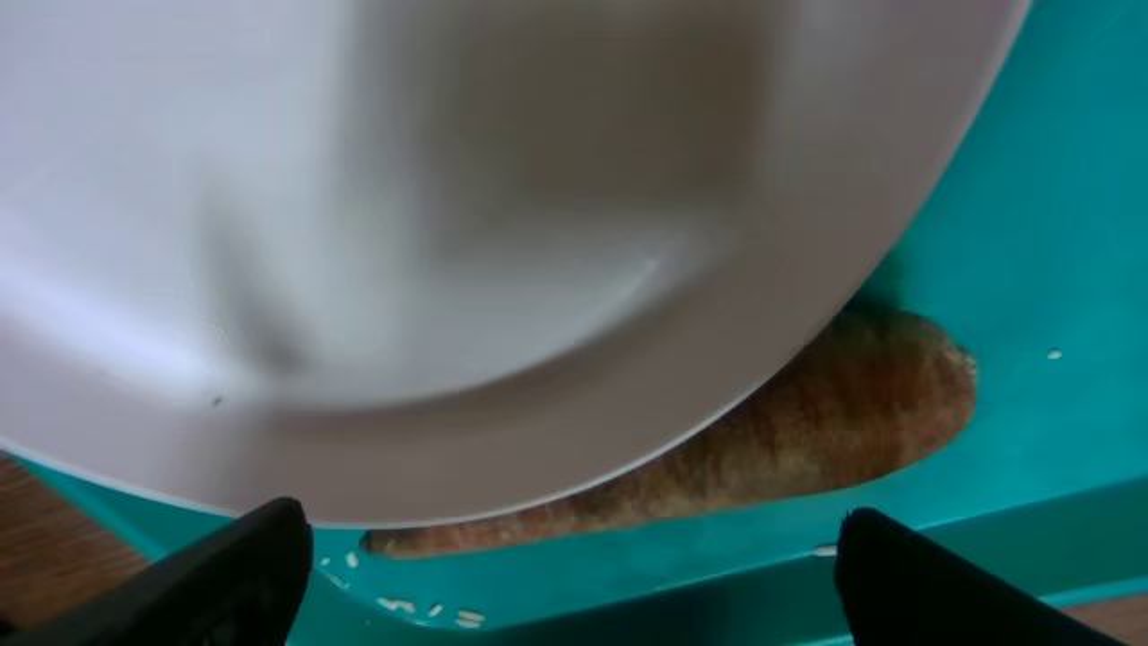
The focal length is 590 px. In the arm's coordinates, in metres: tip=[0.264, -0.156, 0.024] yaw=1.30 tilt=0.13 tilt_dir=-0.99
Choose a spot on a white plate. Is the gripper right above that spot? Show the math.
White plate: pixel (451, 235)
Spot straight below the gripper: (573, 503)
Gap right in the picture ≈ -0.023 m
Gap up in the picture ≈ 0.039 m
Picture right, in the arm's axes = (cos(yaw), sin(yaw)) = (cos(1.30), sin(1.30)) = (0.267, 0.964)
Picture up, in the arm's axes = (-sin(yaw), cos(yaw)) = (-0.964, 0.267)
Move = gap right × picture right + gap up × picture up = -0.023 × (0.267, 0.964) + 0.039 × (-0.964, 0.267) = (-0.044, -0.012) m
Target = tip + move = (0.264, -0.156) + (-0.044, -0.012) = (0.220, -0.168) m
Distance to move = √((-0.044)² + (-0.012)²) = 0.046 m
Lined up (within 0.02 m)? 0.046 ≥ 0.02, so no
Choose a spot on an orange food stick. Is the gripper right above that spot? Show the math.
Orange food stick: pixel (843, 413)
Spot straight below the gripper: (573, 503)
Gap right in the picture ≈ 0.037 m
Gap up in the picture ≈ 0.027 m
Picture right, in the arm's axes = (cos(yaw), sin(yaw)) = (cos(1.30), sin(1.30)) = (0.267, 0.964)
Picture up, in the arm's axes = (-sin(yaw), cos(yaw)) = (-0.964, 0.267)
Move = gap right × picture right + gap up × picture up = 0.037 × (0.267, 0.964) + 0.027 × (-0.964, 0.267) = (-0.016, 0.043) m
Target = tip + move = (0.264, -0.156) + (-0.016, 0.043) = (0.248, -0.113) m
Distance to move = √((-0.016)² + 0.043²) = 0.046 m
Lined up (within 0.02 m)? 0.046 ≥ 0.02, so no
